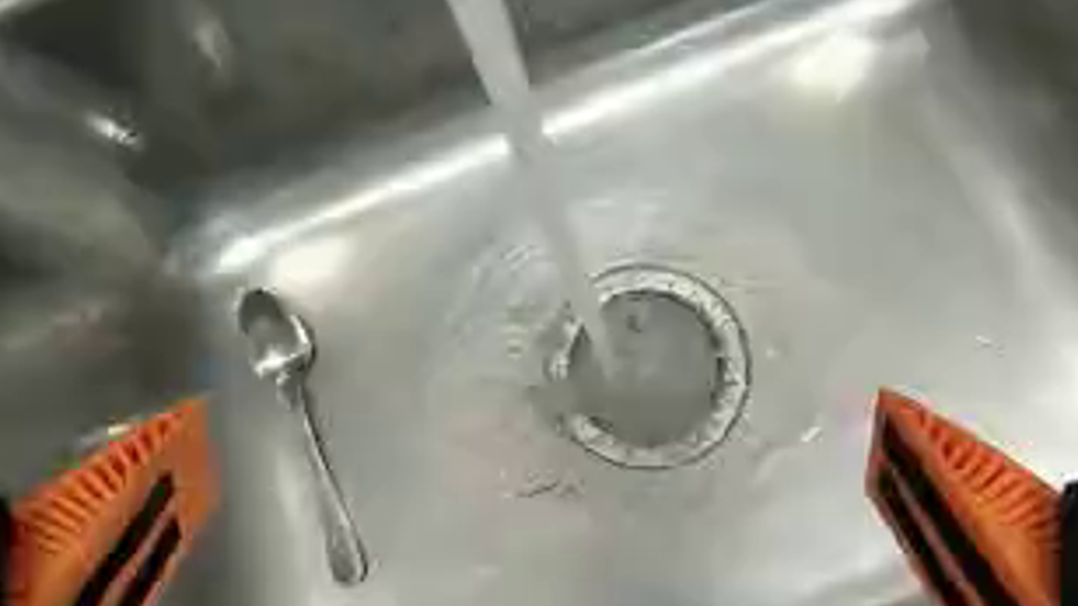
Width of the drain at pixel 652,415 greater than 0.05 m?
yes

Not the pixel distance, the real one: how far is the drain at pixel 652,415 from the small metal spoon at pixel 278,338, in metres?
0.215 m

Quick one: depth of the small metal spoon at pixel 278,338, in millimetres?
478 mm

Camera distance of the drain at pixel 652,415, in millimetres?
454 mm

